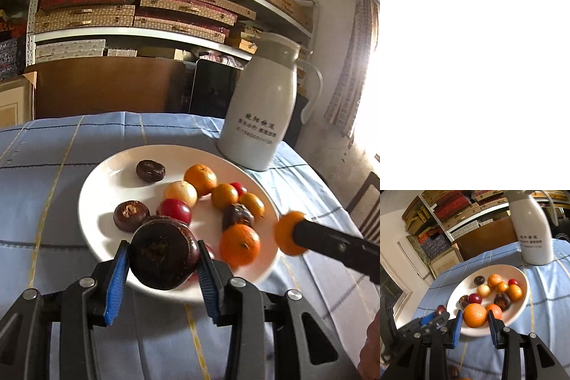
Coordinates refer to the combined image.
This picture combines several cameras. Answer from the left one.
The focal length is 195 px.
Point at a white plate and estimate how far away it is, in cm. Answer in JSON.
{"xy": [107, 180], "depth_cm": 26.0}
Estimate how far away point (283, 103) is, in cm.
29.4
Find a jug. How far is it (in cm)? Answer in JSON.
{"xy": [259, 116], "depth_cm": 31.4}
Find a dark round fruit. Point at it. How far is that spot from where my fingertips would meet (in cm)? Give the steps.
Where the fingertips would meet: at (161, 248), depth ≈ 13.1 cm
Dark round fruit: at (164, 254), depth ≈ 10.7 cm
Ahead = object depth − fingertip depth = 10.7 − 13.1 = -2.4 cm
Right of the fingertips ≈ 0.2 cm
Down from the fingertips ≈ -0.3 cm
Straight-line distance = √(ahead² + right² + down²) = √((-2.4)² + 0.2² + (-0.3)²) = 2.4 cm
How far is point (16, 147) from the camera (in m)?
0.327
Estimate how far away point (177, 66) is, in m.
0.904
